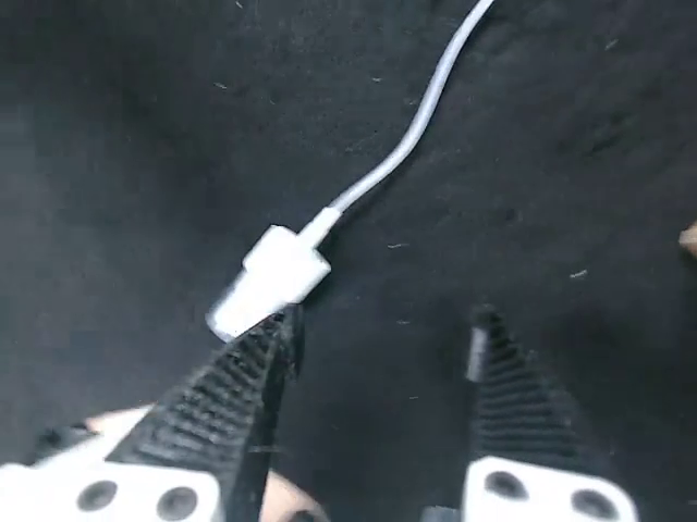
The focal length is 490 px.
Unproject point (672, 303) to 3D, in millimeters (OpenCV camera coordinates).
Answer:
(97, 13, 152)

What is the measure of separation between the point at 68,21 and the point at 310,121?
3.83 inches

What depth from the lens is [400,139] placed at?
162 millimetres

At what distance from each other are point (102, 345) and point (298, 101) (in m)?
0.115

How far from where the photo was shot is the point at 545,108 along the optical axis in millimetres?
154

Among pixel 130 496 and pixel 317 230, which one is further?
pixel 317 230

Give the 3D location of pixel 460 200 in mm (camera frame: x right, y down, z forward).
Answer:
(33, -20, 160)

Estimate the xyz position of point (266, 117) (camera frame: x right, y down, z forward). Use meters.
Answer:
(-0.032, -0.050, 0.170)

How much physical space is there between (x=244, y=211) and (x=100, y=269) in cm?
5.8

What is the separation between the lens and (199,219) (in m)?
0.175

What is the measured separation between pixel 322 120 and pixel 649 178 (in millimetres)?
105

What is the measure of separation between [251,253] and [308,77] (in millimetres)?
64

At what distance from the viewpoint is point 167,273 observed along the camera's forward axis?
0.584 feet

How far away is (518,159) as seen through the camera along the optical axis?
0.156m

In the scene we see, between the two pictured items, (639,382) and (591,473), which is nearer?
(591,473)

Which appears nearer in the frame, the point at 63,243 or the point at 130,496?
the point at 130,496

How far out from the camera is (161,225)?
0.177 meters

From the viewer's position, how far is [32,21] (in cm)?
17.9

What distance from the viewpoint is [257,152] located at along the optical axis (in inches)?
6.73

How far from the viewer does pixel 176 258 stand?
17.7 cm

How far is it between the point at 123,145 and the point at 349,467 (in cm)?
14.0
